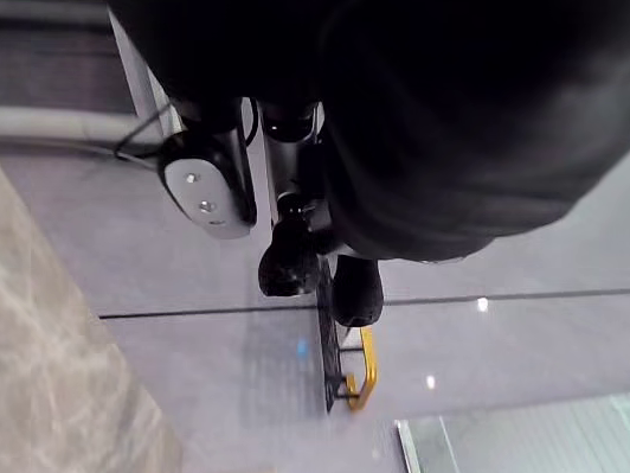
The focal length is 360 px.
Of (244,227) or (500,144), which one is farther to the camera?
(244,227)

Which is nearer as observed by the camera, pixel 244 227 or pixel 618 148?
pixel 618 148

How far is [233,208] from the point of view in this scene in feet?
0.368

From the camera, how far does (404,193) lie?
6.5 centimetres

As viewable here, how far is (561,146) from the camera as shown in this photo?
51 mm

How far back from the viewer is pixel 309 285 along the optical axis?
119 millimetres

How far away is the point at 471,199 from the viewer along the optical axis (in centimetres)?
6.2

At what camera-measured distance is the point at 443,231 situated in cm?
7.0

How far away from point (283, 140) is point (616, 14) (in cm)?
8.9

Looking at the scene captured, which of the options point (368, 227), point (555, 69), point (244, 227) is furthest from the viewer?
point (244, 227)

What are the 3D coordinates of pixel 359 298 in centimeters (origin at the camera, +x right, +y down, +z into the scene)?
(1.5, 2.0, 11.5)

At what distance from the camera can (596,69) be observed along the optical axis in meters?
0.044

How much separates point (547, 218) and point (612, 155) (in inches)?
0.61

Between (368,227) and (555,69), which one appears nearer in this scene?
(555,69)

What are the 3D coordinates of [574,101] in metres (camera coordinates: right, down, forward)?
(0.035, -0.018, 0.046)

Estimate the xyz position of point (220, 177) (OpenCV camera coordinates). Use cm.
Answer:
(-2.5, -1.6, 10.1)

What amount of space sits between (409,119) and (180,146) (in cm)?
6.3

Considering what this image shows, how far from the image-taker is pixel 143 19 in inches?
2.77

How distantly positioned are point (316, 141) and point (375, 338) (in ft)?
1.700

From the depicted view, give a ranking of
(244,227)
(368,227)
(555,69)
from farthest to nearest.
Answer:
(244,227) > (368,227) > (555,69)

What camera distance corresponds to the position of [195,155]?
0.095m
